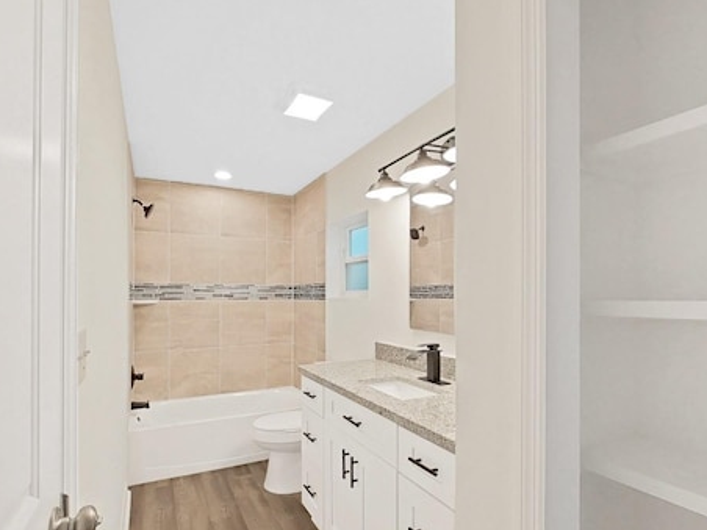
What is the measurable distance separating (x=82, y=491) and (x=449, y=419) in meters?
1.15

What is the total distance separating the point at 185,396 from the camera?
3.61 m

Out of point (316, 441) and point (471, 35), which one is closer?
point (471, 35)

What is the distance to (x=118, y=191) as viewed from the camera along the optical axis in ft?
5.97

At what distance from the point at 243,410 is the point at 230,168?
87.9 inches

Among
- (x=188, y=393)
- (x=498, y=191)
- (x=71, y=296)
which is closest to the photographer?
(x=71, y=296)

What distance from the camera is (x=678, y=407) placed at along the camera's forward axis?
891 mm

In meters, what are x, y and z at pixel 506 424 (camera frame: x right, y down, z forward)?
(0.30, 0.32, 0.82)

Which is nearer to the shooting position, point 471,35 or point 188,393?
point 471,35

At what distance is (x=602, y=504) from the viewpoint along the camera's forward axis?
883mm

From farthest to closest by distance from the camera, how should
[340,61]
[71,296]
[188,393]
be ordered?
[188,393], [340,61], [71,296]

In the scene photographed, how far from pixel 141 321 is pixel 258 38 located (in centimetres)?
283

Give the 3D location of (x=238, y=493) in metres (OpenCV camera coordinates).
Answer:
(-0.81, 1.60, 2.65)

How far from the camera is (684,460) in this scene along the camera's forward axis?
0.83 metres

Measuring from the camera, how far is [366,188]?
9.71 feet

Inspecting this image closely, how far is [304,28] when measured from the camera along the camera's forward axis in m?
1.69

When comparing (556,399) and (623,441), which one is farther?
(623,441)

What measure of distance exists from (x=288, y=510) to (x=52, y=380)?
230cm

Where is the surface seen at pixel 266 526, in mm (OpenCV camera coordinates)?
(-524, 1556, 2254)

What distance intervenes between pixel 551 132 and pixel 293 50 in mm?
1399

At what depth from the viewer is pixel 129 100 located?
2.23 m

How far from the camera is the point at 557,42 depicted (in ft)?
2.67

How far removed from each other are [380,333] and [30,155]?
2.40m
